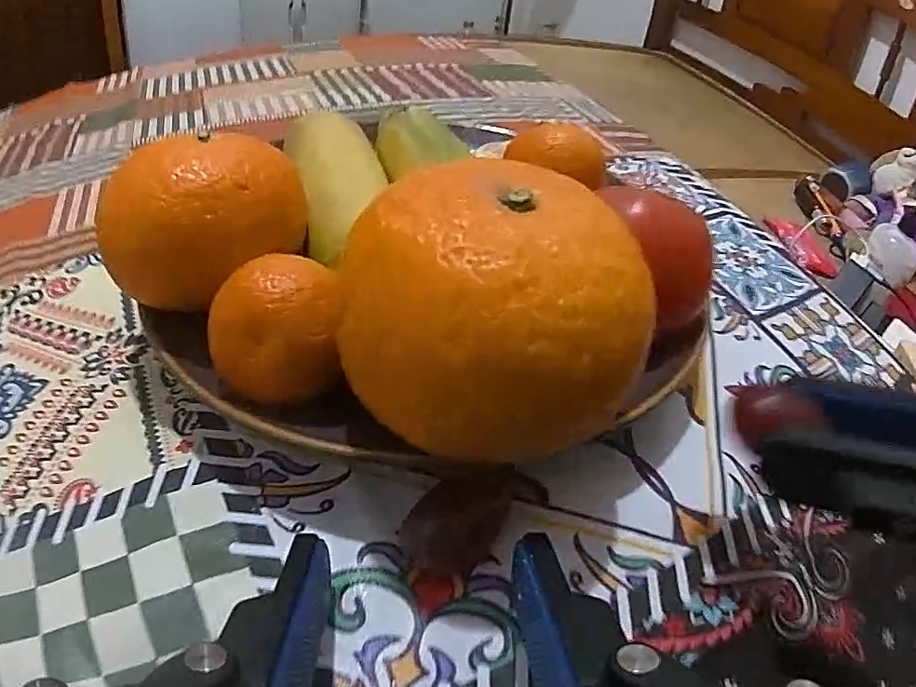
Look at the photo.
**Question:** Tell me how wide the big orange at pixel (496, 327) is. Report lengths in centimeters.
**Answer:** 5.7 cm

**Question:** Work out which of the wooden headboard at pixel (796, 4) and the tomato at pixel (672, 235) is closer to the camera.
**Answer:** the tomato

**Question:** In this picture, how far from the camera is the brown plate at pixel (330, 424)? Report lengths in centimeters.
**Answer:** 13.7 cm

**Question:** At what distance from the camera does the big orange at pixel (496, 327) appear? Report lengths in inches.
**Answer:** 3.5 in

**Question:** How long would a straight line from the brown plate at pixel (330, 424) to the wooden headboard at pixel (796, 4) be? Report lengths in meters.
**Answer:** 1.517 m

